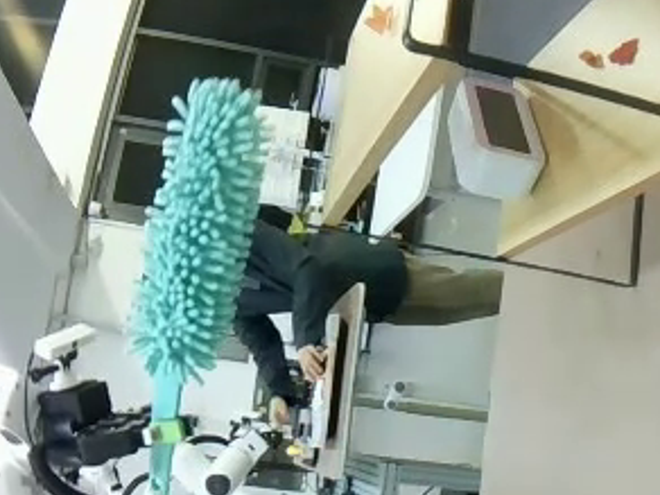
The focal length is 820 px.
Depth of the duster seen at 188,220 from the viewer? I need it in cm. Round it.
About 72 centimetres from the camera.
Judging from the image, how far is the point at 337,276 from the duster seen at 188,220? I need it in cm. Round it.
173 centimetres or so.
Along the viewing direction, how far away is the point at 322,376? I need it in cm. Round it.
Estimated at 248 centimetres.
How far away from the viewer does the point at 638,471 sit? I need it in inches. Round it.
Looks like 31 inches.
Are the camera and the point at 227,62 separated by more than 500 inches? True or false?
false
